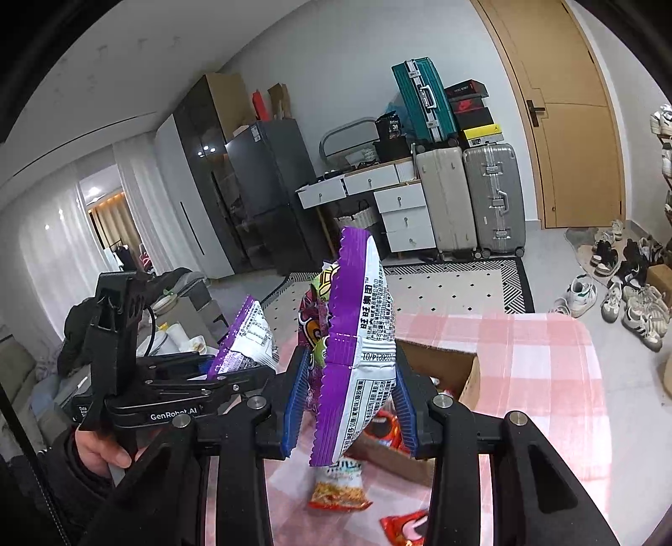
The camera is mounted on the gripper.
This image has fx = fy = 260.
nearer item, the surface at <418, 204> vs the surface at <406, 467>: the surface at <406, 467>
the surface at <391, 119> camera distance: 4.7 feet
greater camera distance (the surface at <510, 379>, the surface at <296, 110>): the surface at <296, 110>
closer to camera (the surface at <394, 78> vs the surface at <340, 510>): the surface at <340, 510>
